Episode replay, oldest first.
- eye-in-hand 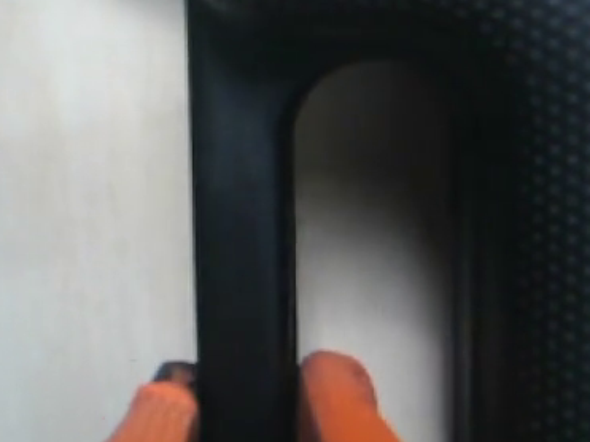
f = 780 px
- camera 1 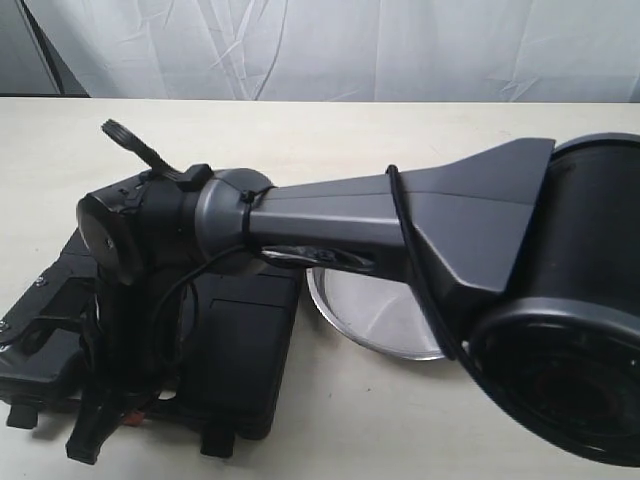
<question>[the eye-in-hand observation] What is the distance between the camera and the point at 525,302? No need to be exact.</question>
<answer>106 millimeters</answer>
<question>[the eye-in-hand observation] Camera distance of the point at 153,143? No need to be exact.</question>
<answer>141 millimeters</answer>
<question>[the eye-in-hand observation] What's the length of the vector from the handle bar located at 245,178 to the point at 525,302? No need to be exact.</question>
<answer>41 millimeters</answer>
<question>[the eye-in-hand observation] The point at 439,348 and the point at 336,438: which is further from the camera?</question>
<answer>The point at 439,348</answer>
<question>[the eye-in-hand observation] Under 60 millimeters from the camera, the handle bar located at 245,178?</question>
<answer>No</answer>
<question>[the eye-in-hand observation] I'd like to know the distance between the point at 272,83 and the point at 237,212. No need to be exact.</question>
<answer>18 millimeters</answer>
